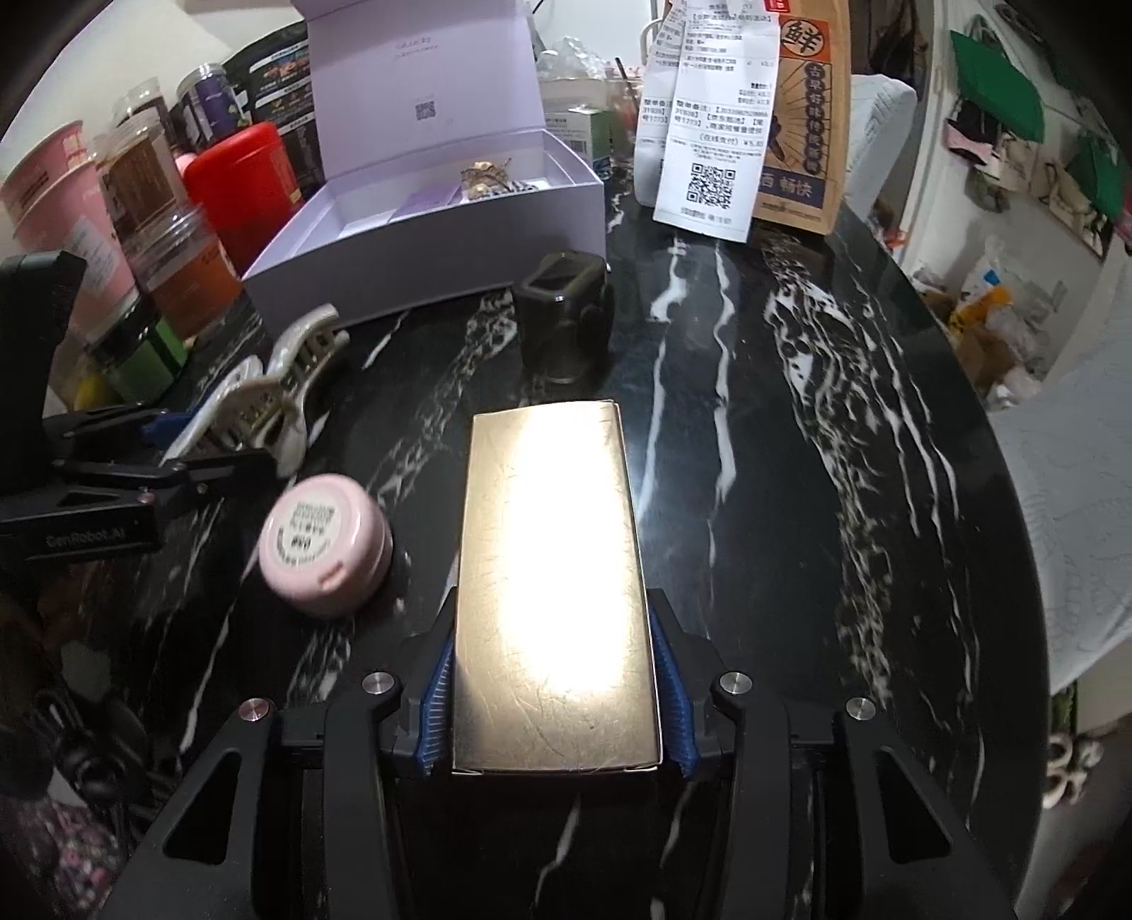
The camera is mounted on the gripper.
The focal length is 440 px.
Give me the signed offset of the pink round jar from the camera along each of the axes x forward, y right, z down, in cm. (12.6, -7.6, 2.1)
